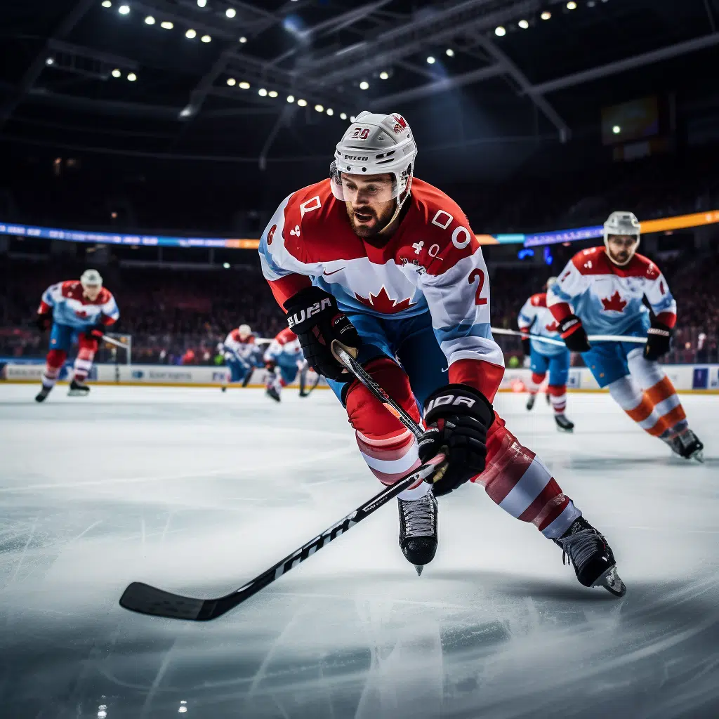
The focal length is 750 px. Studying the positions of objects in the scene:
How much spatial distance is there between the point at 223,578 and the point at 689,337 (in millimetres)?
12661

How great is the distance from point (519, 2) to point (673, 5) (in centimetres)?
354

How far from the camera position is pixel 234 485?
346 cm

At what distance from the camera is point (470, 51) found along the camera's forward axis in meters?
18.3

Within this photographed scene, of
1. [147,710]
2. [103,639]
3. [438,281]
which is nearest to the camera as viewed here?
[147,710]

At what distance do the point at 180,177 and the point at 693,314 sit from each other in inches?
630

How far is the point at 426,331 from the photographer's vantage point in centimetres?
244

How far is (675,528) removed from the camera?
8.43 feet

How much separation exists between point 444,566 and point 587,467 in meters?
2.33

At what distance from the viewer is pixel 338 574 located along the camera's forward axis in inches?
78.7

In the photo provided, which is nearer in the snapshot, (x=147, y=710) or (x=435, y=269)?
(x=147, y=710)

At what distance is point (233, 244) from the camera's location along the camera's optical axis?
2397 cm

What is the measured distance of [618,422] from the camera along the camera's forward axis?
23.9 ft

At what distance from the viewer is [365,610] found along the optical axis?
1.69 metres

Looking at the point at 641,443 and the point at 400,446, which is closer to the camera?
the point at 400,446

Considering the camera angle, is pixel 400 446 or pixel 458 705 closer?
pixel 458 705

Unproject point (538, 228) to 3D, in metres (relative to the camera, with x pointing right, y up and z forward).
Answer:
(5.23, 3.82, 21.83)

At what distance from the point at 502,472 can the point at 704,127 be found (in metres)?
20.4

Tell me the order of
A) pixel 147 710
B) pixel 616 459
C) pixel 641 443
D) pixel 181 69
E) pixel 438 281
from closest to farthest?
pixel 147 710 → pixel 438 281 → pixel 616 459 → pixel 641 443 → pixel 181 69

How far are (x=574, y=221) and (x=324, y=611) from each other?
20250 mm

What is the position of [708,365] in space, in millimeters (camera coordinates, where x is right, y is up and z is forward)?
(5813, -100, 12484)

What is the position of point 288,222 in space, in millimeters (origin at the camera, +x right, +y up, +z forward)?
(-217, 421, 2307)

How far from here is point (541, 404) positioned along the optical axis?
10258 mm
